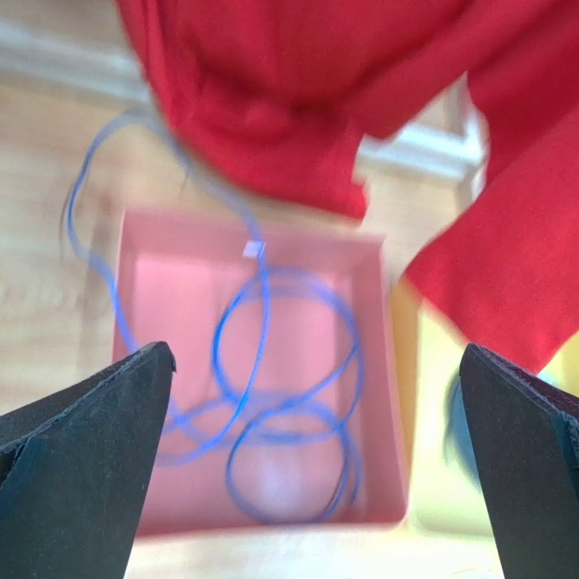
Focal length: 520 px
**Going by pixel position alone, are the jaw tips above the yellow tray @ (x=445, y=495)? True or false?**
true

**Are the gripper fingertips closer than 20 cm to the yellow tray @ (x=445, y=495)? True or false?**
false

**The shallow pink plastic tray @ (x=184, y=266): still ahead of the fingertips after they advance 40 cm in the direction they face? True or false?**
false

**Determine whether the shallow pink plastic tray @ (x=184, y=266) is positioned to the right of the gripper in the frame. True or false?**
false

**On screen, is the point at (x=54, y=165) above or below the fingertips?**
above

